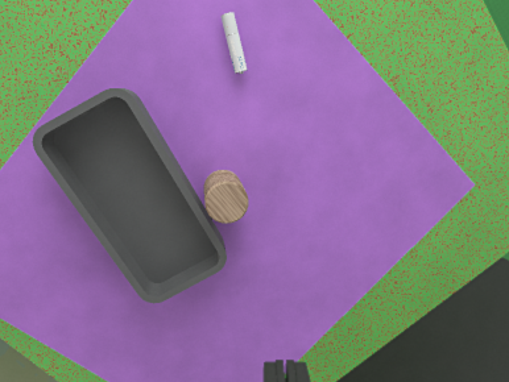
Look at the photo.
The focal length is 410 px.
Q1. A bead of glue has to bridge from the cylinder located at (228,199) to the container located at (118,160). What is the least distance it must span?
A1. 0.6 cm

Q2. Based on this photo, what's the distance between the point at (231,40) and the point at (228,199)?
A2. 12.7 cm

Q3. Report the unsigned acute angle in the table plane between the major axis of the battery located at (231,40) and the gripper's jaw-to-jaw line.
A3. 76°

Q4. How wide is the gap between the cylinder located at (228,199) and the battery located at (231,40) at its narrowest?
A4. 8.1 cm

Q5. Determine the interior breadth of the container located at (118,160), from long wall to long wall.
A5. 7.3 cm

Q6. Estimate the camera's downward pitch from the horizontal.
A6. 75°

